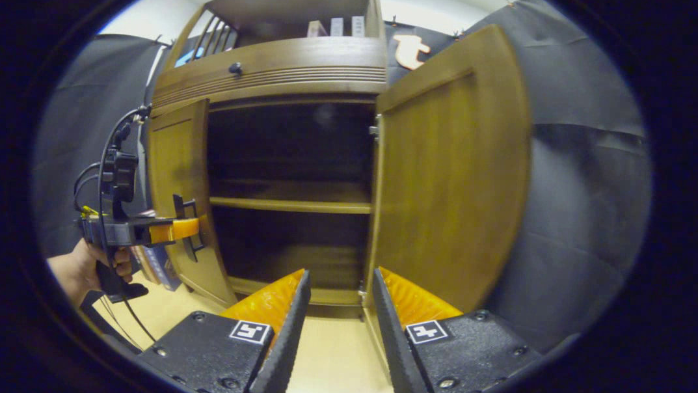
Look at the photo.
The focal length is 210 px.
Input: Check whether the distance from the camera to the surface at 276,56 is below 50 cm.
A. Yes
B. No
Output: A.
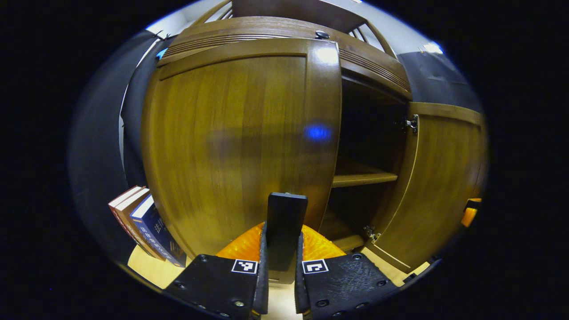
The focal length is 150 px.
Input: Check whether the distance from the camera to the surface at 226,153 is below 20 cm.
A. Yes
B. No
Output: A.
